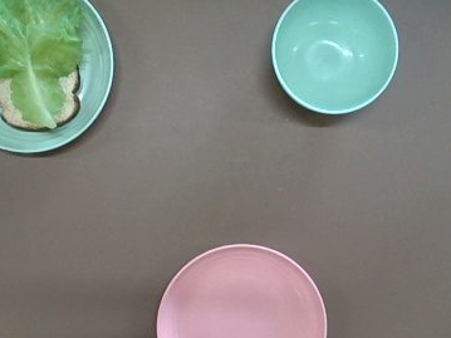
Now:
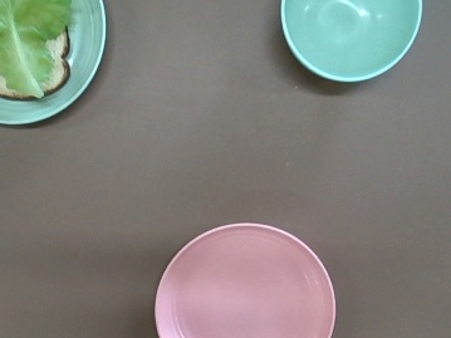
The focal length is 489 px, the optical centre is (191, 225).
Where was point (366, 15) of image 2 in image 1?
[349, 55]
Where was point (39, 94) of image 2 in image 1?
[52, 126]
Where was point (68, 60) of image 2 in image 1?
[78, 95]
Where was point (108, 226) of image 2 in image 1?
[113, 248]
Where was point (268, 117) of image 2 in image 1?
[261, 146]
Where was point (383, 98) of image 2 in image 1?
[367, 129]
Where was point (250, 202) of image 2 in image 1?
[246, 225]
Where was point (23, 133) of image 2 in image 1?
[36, 162]
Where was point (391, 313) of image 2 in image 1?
[380, 329]
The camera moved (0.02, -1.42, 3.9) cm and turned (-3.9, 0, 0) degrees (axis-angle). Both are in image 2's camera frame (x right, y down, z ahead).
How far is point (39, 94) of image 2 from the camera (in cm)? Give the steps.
Same point in image 1: (52, 126)
Lens distortion: small
With the camera's turn undone = (52, 126) rotated by (3.9, 0, 0) degrees = (50, 91)
Shift in x = 50 - 39 = 11 px
Pixels from centre = 50 - 191 = -141 px
Depth = (focal length × move right - pixels from centre × move ahead) / shift = (489 × 0.02 - (-141) × 3.9) / 11 = (9.78 - (-549.9)) / 11 = 559.68 / 11 = 50.9 cm
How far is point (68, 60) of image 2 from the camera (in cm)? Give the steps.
Same point in image 1: (78, 95)
Lens distortion: small
With the camera's turn undone = (78, 95) rotated by (3.9, 0, 0) degrees = (76, 59)
Shift in x = 76 - 68 = 8 px, too small to triangulate
Depth by eye ≈ 52.1 cm
